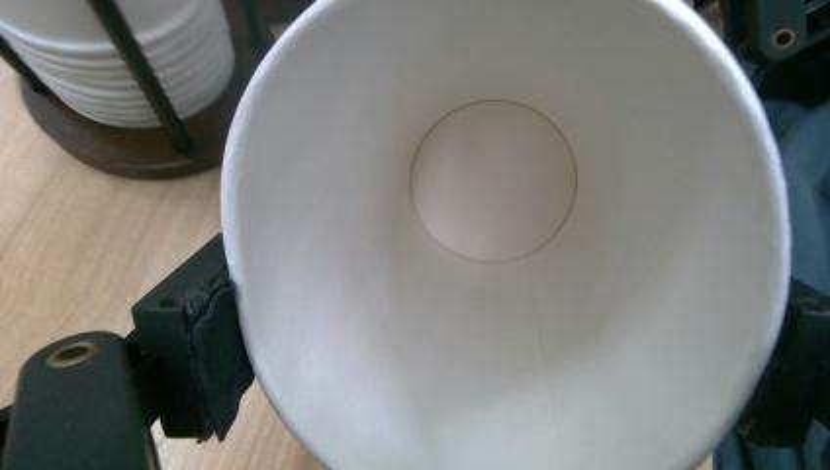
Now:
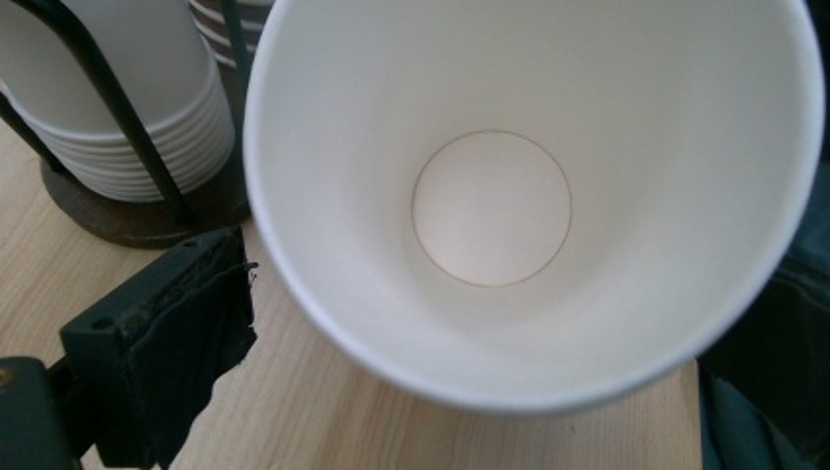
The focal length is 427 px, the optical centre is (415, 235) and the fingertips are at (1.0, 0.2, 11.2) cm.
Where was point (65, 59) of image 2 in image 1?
out of view
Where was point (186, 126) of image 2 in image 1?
[182, 38]
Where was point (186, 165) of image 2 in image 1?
[184, 86]
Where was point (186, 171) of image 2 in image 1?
[184, 93]
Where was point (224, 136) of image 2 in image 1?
[224, 54]
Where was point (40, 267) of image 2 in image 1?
[30, 197]
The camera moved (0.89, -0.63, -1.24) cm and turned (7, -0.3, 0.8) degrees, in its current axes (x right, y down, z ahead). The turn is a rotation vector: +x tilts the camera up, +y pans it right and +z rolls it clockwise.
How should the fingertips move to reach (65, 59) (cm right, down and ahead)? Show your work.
Match in image 1: out of view, so can't triangulate
Depth by eye ≈ 13.2 cm
Right of the camera = (x − centre x) × depth ÷ focal length = (65 − 415) × 13.2 ÷ 427 = -10.8 cm
Down from the camera = (y − centre y) × depth ÷ focal length = (59 − 235) × 13.2 ÷ 427 = -5.4 cm
Offset = (right, down, depth) − fingertips = (-10.8, -5.4, 13.2) − (1.0, 0.2, 11.2) = (-11.8, -5.6, 2.0) cm
If I closed now, would that point be between the fingertips? no
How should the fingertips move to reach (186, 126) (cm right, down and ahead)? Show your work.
Match in image 1: (182, 38)
Lens distortion: small
With the camera's turn undone = (182, 38) rotated by (-7, 0.3, -0.8) degrees = (193, 102)
Disparity in y = 102 − 126 = -24 px
Pixels from centre = 102 − 235 = -133 px
Depth = (focal length × move down − pixels from centre × move ahead) ÷ disparity = (427 × (-0.63) − (-133) × (-1.24)) ÷ (-24) = (-269.01 − 164.92) ÷ (-24) = -433.93 ÷ (-24) = 18.1 cm
Right of the camera = (x − centre x) × depth ÷ focal length = (186 − 415) × 18.1 ÷ 427 = -9.7 cm
Down from the camera = (y − centre y) × depth ÷ focal length = (126 − 235) × 18.1 ÷ 427 = -4.6 cm
Offset = (right, down, depth) − fingertips = (-9.7, -4.6, 18.1) − (1.0, 0.2, 11.2) = (-10.7, -4.8, 6.9) cm
If I closed now, would that point be between the fingertips? no
